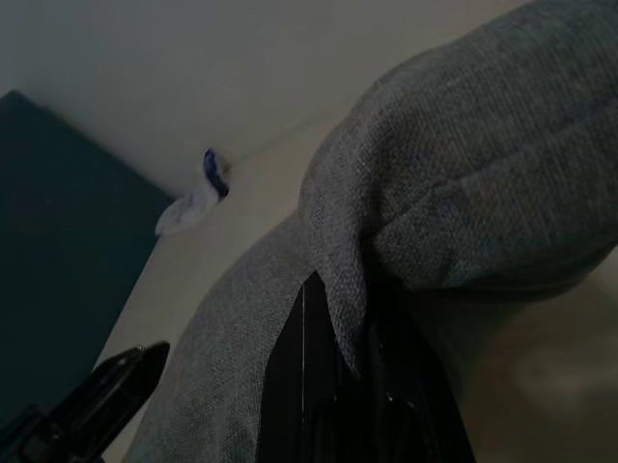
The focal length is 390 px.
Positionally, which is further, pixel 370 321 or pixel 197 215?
pixel 197 215

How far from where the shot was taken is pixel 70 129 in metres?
0.956

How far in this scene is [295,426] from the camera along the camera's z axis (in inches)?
2.47

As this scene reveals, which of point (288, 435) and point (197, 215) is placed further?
point (197, 215)

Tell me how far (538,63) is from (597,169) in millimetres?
20

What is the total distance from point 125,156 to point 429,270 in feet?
3.422

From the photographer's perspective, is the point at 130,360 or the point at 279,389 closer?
the point at 279,389

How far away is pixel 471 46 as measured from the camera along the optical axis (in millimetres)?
72

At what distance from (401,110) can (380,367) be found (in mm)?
48

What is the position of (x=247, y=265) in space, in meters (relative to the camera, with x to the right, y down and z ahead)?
(-0.022, 0.014, 0.144)

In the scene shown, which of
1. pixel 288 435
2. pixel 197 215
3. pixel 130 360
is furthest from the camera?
pixel 197 215

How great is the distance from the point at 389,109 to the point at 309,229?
33 millimetres

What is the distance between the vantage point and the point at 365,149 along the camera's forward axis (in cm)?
7.6

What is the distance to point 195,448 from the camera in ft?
0.399

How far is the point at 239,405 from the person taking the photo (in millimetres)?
112

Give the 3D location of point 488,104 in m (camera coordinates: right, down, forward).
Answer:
(0.033, -0.022, 0.071)

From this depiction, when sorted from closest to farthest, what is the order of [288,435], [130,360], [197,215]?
[288,435] → [130,360] → [197,215]

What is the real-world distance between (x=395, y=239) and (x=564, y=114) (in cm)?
3.6

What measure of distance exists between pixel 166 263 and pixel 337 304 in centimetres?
87.8

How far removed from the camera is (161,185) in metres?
1.032

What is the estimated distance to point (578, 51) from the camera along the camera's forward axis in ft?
0.206

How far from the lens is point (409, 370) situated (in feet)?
0.232

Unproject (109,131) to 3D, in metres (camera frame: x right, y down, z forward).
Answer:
(-0.473, -0.227, 0.929)
